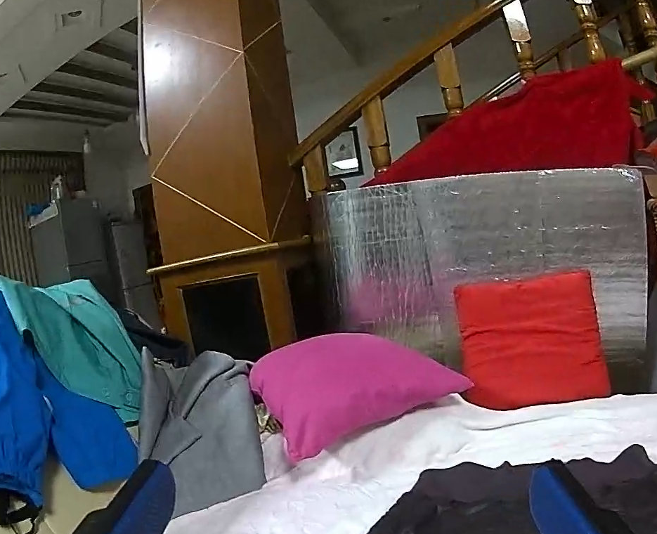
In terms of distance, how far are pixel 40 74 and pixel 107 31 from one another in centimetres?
73.2

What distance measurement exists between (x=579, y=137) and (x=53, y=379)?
1433mm

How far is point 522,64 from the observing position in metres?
1.160

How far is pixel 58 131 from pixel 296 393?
4907 millimetres

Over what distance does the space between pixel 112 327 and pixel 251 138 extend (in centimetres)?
61.4

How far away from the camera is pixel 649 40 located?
1031 mm

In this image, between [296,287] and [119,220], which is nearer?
[296,287]

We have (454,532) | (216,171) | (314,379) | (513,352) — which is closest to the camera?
(454,532)

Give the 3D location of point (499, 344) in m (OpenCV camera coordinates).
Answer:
(0.450, 0.195, 1.064)

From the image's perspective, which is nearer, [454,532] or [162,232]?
[454,532]

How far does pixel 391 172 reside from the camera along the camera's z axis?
1.258 m

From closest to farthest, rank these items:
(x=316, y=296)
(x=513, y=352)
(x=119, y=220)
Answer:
(x=513, y=352)
(x=316, y=296)
(x=119, y=220)

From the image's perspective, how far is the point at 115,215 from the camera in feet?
16.026

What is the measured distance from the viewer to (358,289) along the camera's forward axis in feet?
4.335

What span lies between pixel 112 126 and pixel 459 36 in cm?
497.3

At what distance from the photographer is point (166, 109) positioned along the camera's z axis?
3.981ft

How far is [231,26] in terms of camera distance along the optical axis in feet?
3.687

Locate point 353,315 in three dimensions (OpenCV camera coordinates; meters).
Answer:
(0.076, 0.150, 1.339)

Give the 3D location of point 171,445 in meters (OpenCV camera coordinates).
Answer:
(-0.324, 0.351, 0.782)

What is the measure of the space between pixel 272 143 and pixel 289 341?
586 millimetres

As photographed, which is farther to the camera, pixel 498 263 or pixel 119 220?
pixel 119 220

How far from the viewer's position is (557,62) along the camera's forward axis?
212.9cm

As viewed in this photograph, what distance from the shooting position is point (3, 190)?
3.551 m
